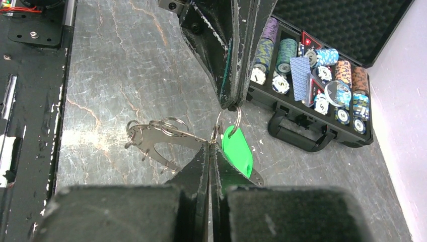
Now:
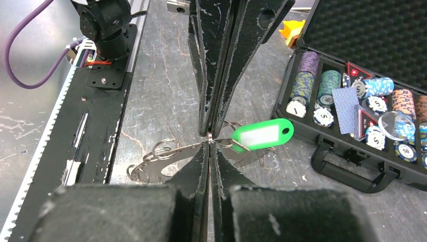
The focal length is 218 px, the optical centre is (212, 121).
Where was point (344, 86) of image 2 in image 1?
[299, 55]
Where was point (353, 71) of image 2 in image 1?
[307, 41]
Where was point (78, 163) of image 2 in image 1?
[12, 138]
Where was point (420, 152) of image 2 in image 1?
[352, 115]
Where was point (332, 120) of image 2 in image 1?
[288, 88]
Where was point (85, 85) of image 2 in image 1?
[6, 39]
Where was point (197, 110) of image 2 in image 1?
[156, 75]
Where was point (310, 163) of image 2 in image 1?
[267, 128]
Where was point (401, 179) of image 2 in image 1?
[337, 139]
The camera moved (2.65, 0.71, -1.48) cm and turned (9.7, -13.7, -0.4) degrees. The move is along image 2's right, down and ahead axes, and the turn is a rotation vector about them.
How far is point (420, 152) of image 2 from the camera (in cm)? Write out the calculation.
Match in image 1: (352, 115)
Lens distortion: small
Corrected for the turn = (352, 115) rotated by (-9.7, 13.7, 0.4) degrees = (443, 157)
Shift in x = 443 - 420 = 23 px
Pixels from centre = 443 - 212 = 231 px
Depth = (focal length * move right - pixels from centre * move ahead) / shift = (218 * 2.65 - 231 * (-1.48)) / 23 = (577.7 - (-341.88)) / 23 = 919.58 / 23 = 40.0 cm
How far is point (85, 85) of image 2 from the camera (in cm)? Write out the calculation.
Match in image 1: (6, 39)
Lens distortion: small
Corrected for the turn = (6, 39) rotated by (-9.7, 13.7, 0.4) degrees = (94, 88)
Shift in x = 94 - 85 = 9 px, too small to triangulate
Estimated depth ~ 44.6 cm
